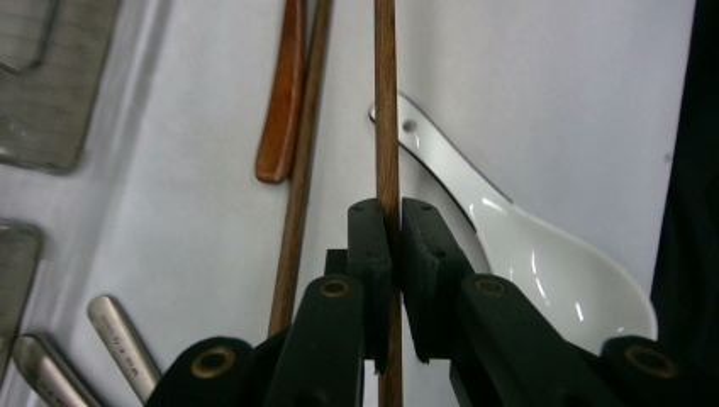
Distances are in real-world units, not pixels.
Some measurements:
Prompt: Give an estimate of the distance between pixel (x=241, y=158) and pixel (x=670, y=267).
Response: The straight-line distance between pixel (x=241, y=158) and pixel (x=670, y=267) is 185 mm.

Prompt: Depth estimate for pixel (x=241, y=158), please.
Response: By my estimate, pixel (x=241, y=158) is 163 mm from the camera.

Prompt: Is pixel (x=55, y=256) out past 230 mm from the camera? (Y/N)
Response: N.

Prompt: What's the depth to pixel (x=317, y=78)?
Response: Pixel (x=317, y=78) lies at roughly 162 mm from the camera.

Prompt: Depth reading at pixel (x=670, y=267)?
Response: By my estimate, pixel (x=670, y=267) is 148 mm from the camera.

Prompt: How far away does pixel (x=190, y=114) sit from the point where this was shot?
Response: In camera coordinates, pixel (x=190, y=114) has a depth of 167 mm.

Prompt: the depth at pixel (x=50, y=206)?
Response: Seen from the camera, pixel (x=50, y=206) lies at a depth of 166 mm.

Prompt: Pixel (x=299, y=107) is how far from the camera?
Response: Pixel (x=299, y=107) sits 158 mm from the camera.

